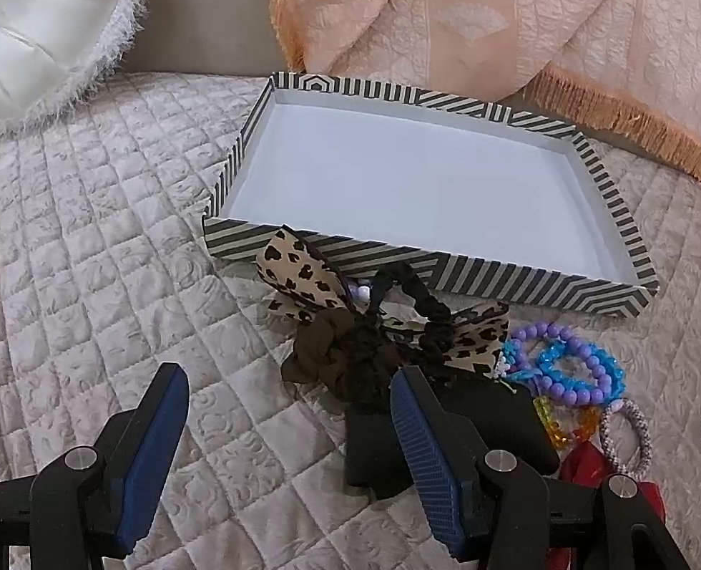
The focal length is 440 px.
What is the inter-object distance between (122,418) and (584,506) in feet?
0.33

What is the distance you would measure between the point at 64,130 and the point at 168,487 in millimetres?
388

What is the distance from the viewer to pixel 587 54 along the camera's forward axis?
0.39 m

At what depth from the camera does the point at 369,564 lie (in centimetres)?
18.2

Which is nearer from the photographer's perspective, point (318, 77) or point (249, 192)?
point (249, 192)

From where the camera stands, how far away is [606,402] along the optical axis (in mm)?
241

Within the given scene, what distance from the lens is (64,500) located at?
0.06m

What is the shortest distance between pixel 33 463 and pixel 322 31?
0.48 metres

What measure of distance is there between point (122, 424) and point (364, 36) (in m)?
0.47

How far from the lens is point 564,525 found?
68 millimetres

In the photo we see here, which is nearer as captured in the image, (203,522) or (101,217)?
(203,522)

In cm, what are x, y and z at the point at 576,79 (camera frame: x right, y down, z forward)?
(26.5, -22.5, 41.5)

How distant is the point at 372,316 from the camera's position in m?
0.23

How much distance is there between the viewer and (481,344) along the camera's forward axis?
23.6cm

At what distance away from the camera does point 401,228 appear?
324 mm

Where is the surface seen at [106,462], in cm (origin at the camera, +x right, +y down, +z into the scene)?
(-4.6, 3.5, 7.1)

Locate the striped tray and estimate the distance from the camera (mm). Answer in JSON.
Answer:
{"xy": [437, 276], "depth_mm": 276}

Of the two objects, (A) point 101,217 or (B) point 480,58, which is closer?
(A) point 101,217
